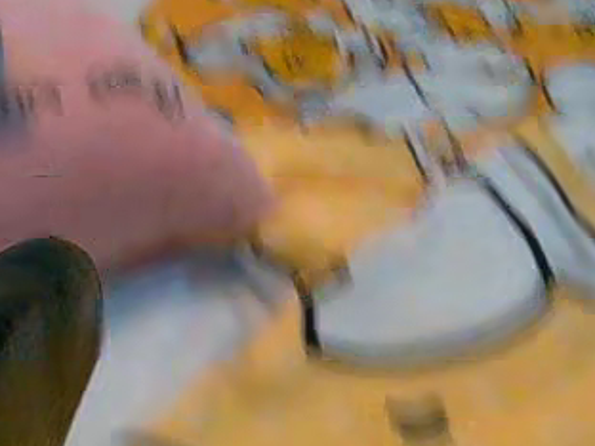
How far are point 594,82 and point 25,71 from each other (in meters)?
0.565

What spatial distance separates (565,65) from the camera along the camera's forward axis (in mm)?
760

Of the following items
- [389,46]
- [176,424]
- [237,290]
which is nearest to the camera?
[176,424]

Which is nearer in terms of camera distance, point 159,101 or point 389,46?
point 159,101

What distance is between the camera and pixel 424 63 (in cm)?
69.9

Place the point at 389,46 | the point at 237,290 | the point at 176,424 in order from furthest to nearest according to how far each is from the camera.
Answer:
1. the point at 389,46
2. the point at 237,290
3. the point at 176,424

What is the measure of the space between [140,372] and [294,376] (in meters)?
0.075

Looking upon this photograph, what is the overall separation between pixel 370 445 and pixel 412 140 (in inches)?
9.29

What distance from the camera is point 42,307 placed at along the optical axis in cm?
8.3

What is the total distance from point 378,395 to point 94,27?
0.218 metres

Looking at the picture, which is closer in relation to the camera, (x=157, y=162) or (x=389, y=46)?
(x=157, y=162)

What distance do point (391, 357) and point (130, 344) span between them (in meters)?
0.121

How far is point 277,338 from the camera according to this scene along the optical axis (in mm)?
314

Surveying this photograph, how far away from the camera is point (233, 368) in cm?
30.6

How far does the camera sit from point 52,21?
1.176 feet

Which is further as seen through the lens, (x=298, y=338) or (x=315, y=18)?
(x=315, y=18)

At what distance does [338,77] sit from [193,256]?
0.294 metres

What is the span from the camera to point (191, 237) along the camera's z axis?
37.7 cm

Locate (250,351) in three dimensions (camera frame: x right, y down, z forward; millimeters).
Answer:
(-19, 52, 311)

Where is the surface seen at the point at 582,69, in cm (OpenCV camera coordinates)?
(27.9, -15.0, 75.5)

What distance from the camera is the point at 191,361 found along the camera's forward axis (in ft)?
1.138

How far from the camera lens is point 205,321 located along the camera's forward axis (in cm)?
37.1

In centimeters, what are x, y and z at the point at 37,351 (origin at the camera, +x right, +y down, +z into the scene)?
(-2.7, 1.3, 8.1)
